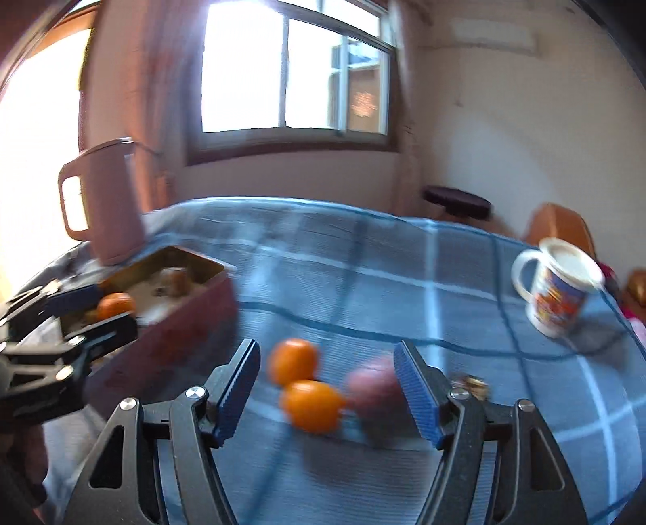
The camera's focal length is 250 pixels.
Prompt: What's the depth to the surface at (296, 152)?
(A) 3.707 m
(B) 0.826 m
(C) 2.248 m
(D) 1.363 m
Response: D

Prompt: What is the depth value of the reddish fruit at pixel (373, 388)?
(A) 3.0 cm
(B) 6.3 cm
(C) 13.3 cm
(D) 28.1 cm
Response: C

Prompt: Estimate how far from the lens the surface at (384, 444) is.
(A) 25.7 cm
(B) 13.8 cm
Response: B

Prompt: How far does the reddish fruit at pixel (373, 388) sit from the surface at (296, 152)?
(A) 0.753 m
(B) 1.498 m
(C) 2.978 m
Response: B

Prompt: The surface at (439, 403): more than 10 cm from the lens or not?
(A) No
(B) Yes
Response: A

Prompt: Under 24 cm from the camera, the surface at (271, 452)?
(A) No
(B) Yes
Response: B

